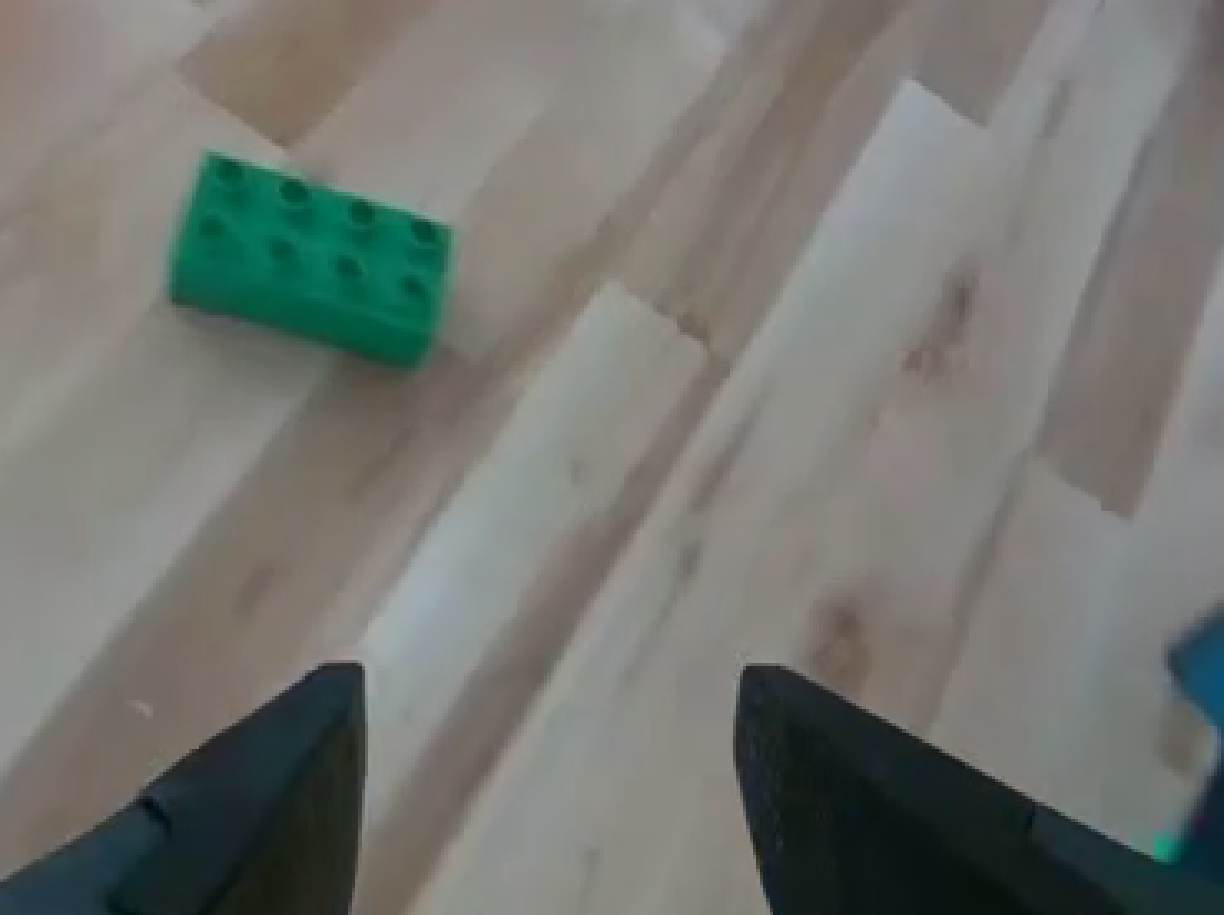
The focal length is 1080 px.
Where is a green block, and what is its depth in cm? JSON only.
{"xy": [306, 260], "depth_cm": 25.6}
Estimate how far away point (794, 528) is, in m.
0.296
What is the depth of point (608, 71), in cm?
32.7
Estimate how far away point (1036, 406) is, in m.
0.335
